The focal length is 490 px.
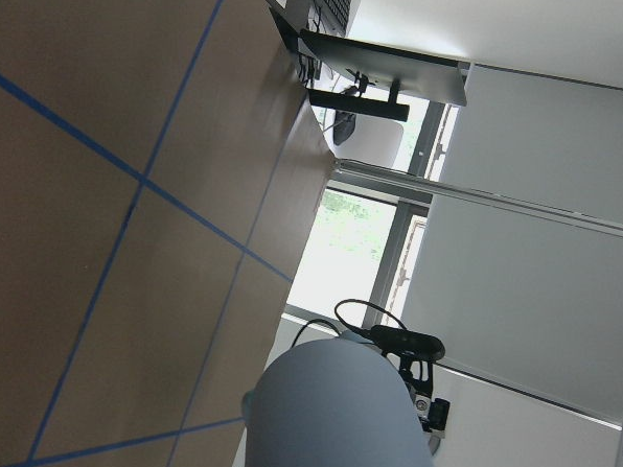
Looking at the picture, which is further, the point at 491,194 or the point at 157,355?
the point at 491,194

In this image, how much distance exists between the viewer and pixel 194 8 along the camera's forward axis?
2.279 feet

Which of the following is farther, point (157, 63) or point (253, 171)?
point (253, 171)

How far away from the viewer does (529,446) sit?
7.244 feet

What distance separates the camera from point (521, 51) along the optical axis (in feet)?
8.355

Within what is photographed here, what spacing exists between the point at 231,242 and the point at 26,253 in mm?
487

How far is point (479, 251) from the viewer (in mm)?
2525

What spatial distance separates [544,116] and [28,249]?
2.713 meters

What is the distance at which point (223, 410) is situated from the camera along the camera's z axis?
46.84 inches

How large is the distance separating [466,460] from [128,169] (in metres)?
2.204

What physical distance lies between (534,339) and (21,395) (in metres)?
2.309

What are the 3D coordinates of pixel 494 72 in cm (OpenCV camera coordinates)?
(104.1, -91.4, 276.8)

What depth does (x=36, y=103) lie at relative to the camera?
500mm

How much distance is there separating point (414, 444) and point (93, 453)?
746 millimetres

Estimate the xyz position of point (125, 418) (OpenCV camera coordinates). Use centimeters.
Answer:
(-31.0, 31.0, 80.6)

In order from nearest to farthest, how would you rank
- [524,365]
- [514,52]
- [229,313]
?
[229,313] → [524,365] → [514,52]

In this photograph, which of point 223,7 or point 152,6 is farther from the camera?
point 223,7

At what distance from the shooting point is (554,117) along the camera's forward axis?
2630mm

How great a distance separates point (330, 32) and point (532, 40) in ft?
4.855

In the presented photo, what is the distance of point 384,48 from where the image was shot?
3.021ft

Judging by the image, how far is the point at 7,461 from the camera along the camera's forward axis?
58.7cm

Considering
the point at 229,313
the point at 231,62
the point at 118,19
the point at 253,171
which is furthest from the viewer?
the point at 229,313

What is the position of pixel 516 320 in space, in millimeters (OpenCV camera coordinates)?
(1019, 431, 2399)
